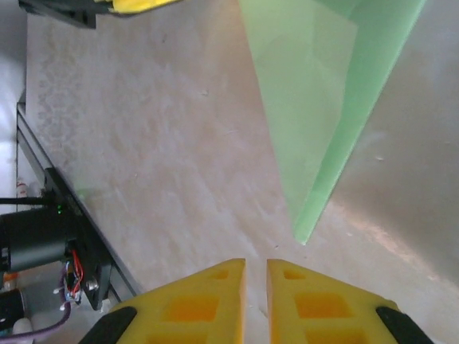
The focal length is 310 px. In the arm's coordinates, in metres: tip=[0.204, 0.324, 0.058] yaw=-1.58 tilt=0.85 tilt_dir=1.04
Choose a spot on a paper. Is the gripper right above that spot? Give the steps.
Paper: pixel (319, 81)
Where the gripper would land: (341, 236)
Error right in the image ≈ -0.010 m
Error up in the image ≈ 0.064 m
Image right, in the arm's axes = (cos(yaw), sin(yaw)) = (cos(-1.58), sin(-1.58)) = (-0.009, -1.000)
Image up, in the arm's axes = (-sin(yaw), cos(yaw)) = (1.000, -0.009)
Move = error right × image right + error up × image up = -0.010 × (-0.009, -1.000) + 0.064 × (1.000, -0.009) = (0.064, 0.009) m
Goal = tip + move = (0.204, 0.324) + (0.064, 0.009) = (0.268, 0.333) m
Distance to move = √(0.064² + 0.009²) = 0.065 m
Lined up (within 0.02 m)? 0.065 ≥ 0.02, so no
